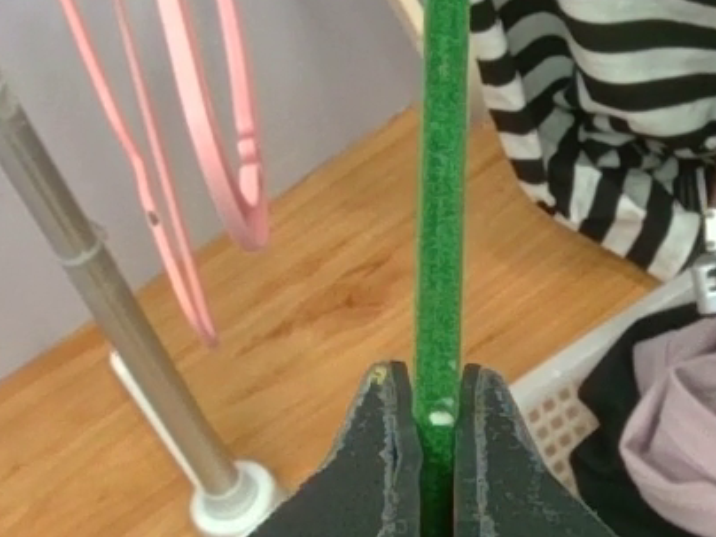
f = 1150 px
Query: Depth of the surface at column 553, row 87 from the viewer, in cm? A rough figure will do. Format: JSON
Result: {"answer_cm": 75}
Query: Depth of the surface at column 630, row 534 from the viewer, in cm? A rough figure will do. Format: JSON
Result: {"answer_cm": 56}
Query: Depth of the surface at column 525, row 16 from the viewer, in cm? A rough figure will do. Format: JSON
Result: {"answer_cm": 72}
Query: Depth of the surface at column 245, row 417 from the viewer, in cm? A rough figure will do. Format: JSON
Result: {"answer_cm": 83}
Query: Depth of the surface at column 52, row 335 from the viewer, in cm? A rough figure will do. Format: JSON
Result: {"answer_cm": 94}
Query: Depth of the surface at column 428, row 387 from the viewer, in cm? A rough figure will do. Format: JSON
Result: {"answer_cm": 12}
